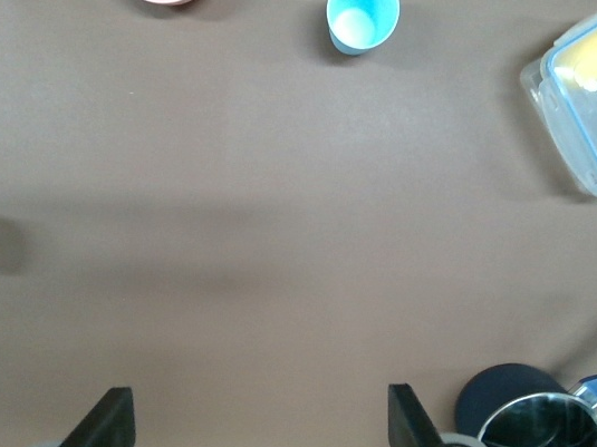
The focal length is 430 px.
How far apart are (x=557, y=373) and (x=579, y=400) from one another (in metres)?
0.072

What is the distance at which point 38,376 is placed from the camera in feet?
2.012

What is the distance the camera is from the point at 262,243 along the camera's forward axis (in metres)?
0.579

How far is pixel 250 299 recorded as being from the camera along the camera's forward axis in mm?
592

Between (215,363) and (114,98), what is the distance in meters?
0.383

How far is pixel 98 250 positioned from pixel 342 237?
1.082 ft

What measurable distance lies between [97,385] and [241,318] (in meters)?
0.238

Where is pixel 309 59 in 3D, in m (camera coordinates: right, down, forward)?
(0.014, -0.203, 0.539)

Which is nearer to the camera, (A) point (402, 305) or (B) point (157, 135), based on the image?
(B) point (157, 135)

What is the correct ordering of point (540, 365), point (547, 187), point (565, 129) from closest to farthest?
1. point (565, 129)
2. point (547, 187)
3. point (540, 365)

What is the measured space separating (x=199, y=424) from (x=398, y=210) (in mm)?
424

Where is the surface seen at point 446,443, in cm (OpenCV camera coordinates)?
(3.9, 5.8, 11.2)

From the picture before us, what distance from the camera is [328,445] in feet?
2.077

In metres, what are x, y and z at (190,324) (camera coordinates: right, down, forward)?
(-0.152, 0.143, 0.600)

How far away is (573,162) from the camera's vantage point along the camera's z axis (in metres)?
0.544

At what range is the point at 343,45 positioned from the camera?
19.72 inches

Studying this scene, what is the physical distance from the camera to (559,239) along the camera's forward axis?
57.6cm

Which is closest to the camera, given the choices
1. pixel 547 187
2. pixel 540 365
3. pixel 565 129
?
pixel 565 129

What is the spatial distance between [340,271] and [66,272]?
378mm

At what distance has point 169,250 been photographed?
1.903 feet

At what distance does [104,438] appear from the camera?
12.3cm

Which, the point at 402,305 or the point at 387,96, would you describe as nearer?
the point at 387,96

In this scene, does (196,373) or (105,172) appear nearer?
(105,172)
